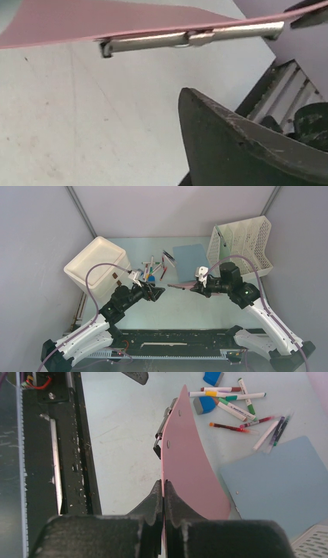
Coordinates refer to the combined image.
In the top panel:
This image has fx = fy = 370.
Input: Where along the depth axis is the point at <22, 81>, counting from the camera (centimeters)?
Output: 37.2 cm.
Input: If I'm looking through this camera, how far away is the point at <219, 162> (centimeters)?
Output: 11.4 cm.
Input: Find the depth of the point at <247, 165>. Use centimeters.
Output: 9.5 cm.
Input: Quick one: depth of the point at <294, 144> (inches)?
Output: 3.8 in.
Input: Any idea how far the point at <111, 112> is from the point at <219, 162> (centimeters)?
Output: 33.5 cm.
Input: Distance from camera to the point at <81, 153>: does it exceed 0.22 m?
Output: Yes.
